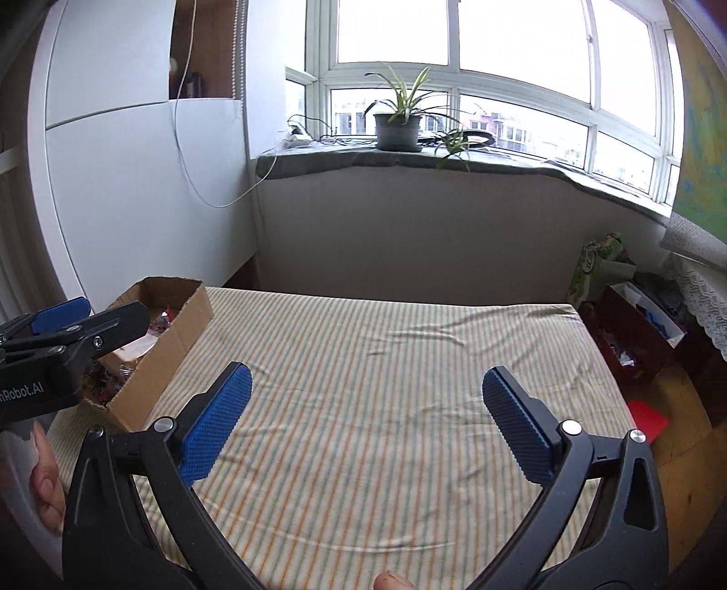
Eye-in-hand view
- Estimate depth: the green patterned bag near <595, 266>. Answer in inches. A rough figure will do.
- Approximately 25 inches.
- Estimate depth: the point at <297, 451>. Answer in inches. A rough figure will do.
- Approximately 9 inches.
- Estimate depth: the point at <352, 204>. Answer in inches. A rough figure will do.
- Approximately 30 inches.
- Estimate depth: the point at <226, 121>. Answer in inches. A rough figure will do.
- Approximately 24 inches.
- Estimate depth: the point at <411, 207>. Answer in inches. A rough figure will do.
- Approximately 29 inches.
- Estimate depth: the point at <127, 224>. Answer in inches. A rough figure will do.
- Approximately 15 inches.
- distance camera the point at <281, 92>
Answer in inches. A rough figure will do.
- Estimated at 33 inches.
